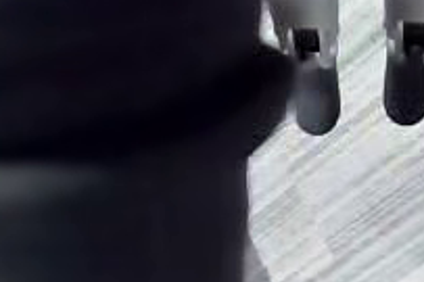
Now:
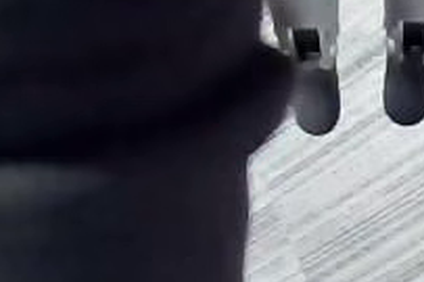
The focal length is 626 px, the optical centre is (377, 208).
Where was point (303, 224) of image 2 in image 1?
[328, 204]
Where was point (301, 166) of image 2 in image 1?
[321, 147]
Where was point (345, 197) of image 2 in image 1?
[369, 173]
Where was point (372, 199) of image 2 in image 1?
[396, 173]
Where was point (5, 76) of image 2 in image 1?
on the gripper
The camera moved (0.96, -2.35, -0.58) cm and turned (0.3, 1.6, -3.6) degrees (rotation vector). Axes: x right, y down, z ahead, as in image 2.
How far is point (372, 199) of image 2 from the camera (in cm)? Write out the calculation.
Same point in image 1: (396, 173)
Lens distortion: small
Without the rotation = (396, 173) rotated by (-0.3, -1.6, 3.6) degrees = (381, 177)
Shift in y = 177 - 199 = -22 px
Pixels from centre = 177 - 208 = -31 px
Depth = (focal length * move down - pixels from centre * move ahead) / shift = (626 * (-2.35) - (-31) * (-0.58)) / (-22) = (-1471.1 - 17.98) / (-22) = -1489.08 / (-22) = 67.7 cm
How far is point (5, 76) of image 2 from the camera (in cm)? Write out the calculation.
Same point in image 1: it moves with the camera, so can't triangulate
Depth ≈ 4.2 cm
